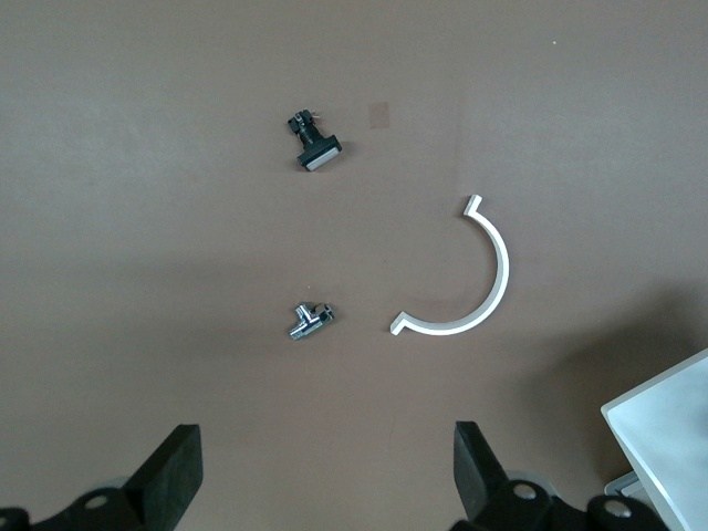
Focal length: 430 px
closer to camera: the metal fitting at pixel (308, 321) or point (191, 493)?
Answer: point (191, 493)
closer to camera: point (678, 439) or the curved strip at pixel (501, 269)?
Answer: point (678, 439)
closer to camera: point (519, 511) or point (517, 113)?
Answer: point (519, 511)
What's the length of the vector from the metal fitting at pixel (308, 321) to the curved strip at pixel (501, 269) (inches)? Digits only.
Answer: 9.6
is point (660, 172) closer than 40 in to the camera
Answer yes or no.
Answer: Yes.
